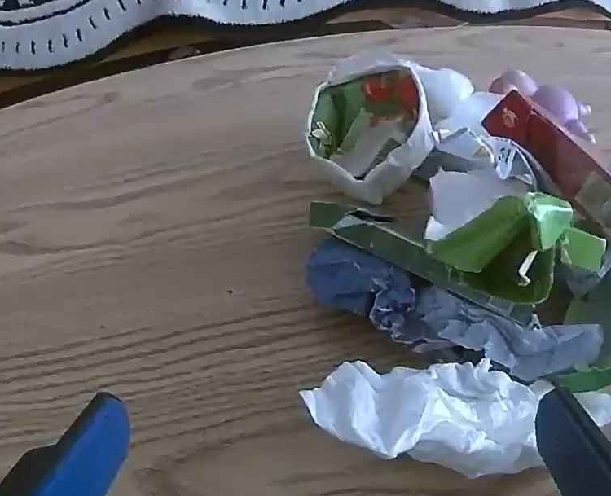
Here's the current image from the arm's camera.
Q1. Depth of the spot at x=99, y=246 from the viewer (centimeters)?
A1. 27.7

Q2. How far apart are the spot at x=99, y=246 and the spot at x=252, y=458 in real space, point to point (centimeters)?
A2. 15.7

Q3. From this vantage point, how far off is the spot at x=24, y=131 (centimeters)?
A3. 37.9

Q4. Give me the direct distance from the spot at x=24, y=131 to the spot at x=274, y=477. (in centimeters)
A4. 35.9

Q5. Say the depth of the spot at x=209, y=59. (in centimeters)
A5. 42.7

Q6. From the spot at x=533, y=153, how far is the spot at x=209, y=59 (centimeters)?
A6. 32.3

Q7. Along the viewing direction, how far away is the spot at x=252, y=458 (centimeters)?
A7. 19.0

